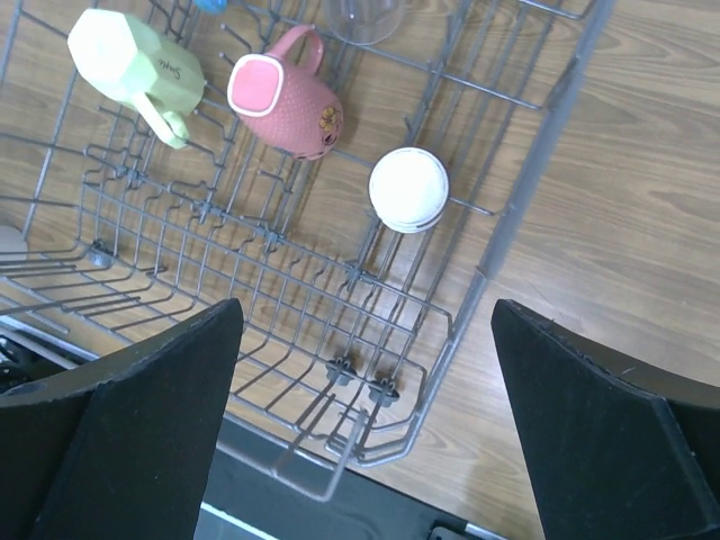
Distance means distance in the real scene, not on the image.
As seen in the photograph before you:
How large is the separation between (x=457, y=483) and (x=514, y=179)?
13.29 inches

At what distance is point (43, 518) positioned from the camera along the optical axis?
2.58 inches

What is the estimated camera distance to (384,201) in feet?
1.20

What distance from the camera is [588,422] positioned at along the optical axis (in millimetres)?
89

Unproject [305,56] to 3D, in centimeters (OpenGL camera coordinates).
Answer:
(-6.8, 26.3, -48.9)

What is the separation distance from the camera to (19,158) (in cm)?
59.2

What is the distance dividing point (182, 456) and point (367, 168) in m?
0.42

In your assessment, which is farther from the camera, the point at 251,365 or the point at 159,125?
the point at 251,365

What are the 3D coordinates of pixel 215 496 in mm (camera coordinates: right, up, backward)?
(-189, -260, -558)

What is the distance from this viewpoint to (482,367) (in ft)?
1.57

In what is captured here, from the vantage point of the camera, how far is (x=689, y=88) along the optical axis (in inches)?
16.43

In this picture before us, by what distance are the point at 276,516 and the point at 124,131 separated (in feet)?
1.71

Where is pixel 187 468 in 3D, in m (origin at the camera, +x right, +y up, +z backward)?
(-0.046, -0.046, -0.113)

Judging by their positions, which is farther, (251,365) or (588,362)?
(251,365)

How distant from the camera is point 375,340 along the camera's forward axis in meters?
0.50

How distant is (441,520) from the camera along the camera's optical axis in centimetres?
50.1

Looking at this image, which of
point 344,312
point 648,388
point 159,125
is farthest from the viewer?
point 344,312

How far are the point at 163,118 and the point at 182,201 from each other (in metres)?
0.12

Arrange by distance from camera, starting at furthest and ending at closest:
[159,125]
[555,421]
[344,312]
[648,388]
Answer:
[344,312] → [159,125] → [555,421] → [648,388]

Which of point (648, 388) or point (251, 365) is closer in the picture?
point (648, 388)

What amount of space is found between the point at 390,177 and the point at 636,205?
0.26m

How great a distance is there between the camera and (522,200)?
30.4cm
